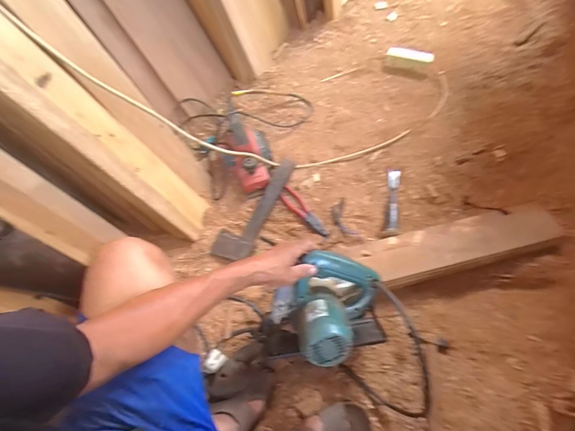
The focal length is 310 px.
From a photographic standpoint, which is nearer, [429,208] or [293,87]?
[429,208]

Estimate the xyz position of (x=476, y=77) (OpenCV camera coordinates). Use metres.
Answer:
(0.702, -0.514, 1.148)

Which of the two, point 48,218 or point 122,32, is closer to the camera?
point 48,218

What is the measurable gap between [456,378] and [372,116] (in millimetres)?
798

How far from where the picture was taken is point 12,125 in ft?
1.941

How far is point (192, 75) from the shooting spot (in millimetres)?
1165

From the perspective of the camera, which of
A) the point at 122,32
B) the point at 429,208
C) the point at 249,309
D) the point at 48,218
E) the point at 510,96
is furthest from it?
the point at 510,96

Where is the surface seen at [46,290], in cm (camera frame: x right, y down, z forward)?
(-41.5, 12.9, 53.1)

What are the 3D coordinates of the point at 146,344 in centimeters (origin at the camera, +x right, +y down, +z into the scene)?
(-18.6, 17.1, 40.9)

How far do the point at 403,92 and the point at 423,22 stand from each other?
1.610 feet

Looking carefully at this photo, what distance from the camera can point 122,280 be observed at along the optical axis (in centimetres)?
47.1

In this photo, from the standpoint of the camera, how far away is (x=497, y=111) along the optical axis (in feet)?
3.429

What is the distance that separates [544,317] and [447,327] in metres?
0.202

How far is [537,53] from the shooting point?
1161 mm

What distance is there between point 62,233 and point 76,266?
6.5 cm

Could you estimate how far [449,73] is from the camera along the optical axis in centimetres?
117.3

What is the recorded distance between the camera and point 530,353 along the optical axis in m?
0.645

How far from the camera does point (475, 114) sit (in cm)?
104.5

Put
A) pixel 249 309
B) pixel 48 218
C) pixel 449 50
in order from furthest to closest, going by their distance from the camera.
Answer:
pixel 449 50 → pixel 249 309 → pixel 48 218

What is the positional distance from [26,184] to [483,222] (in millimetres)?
950

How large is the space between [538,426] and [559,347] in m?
0.163

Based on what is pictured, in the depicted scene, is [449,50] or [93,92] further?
[449,50]

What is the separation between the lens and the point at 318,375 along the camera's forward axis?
0.661 metres
